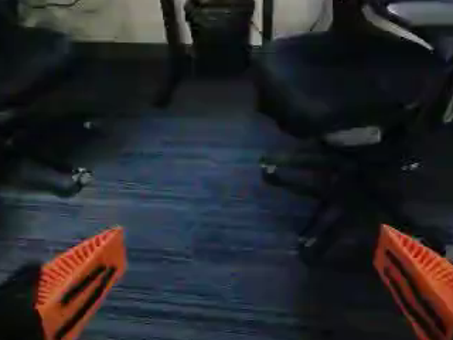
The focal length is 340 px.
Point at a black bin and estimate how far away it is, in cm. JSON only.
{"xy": [220, 20], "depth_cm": 175.7}
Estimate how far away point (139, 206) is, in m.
1.269
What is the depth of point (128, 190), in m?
1.330
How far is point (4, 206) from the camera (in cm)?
128.0
